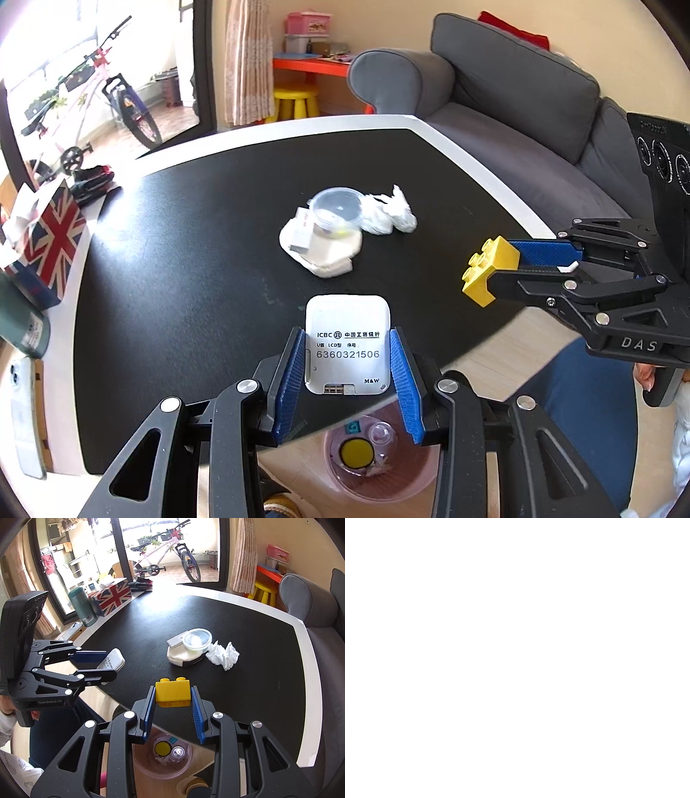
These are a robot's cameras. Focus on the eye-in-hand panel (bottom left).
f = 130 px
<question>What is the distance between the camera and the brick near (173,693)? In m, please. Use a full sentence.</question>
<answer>Along the camera's viewing axis, the brick near (173,693) is 0.115 m out.</answer>
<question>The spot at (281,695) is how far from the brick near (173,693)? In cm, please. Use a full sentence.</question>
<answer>From the brick near (173,693) to the spot at (281,695) it is 24.2 cm.</answer>
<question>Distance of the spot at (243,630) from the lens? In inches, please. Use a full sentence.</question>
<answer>Relative to the camera, the spot at (243,630) sits at a depth of 12.7 in.</answer>
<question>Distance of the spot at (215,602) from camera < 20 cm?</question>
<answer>No.</answer>
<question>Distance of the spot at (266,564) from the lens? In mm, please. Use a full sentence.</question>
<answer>The spot at (266,564) sits 906 mm from the camera.</answer>
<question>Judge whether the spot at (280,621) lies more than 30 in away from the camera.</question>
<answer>No.</answer>
